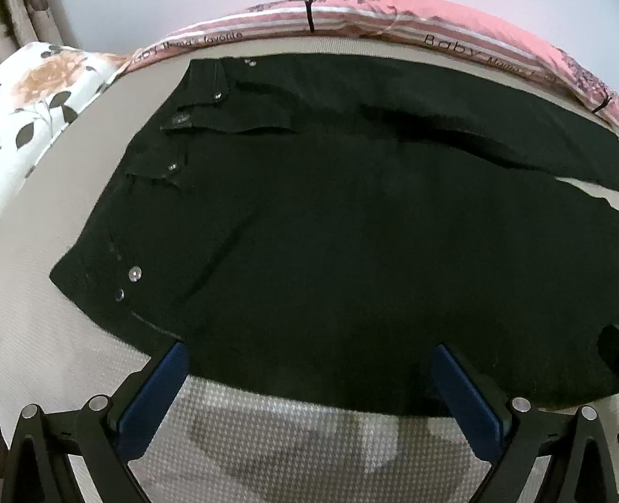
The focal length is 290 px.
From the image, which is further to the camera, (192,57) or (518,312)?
(192,57)

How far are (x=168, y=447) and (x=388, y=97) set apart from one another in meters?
0.303

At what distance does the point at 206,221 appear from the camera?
0.590ft

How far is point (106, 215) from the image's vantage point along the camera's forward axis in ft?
0.615

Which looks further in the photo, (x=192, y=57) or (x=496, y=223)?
(x=192, y=57)

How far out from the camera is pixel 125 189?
0.657 feet

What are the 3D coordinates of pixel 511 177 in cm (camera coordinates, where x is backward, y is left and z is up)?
(-19.8, -17.4, 6.5)

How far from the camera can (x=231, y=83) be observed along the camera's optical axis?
281 mm

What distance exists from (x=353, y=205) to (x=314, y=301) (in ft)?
0.230

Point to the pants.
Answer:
(330, 246)

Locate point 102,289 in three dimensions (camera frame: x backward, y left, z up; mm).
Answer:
(-156, 139, -25)

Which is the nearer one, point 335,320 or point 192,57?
point 335,320

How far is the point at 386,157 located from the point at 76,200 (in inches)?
11.85

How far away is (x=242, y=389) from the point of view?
0.432 ft

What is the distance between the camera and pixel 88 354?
14.0 centimetres

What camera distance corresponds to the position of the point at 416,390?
0.409 ft

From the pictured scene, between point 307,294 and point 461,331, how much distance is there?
0.089 metres

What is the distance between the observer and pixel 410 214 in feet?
0.586
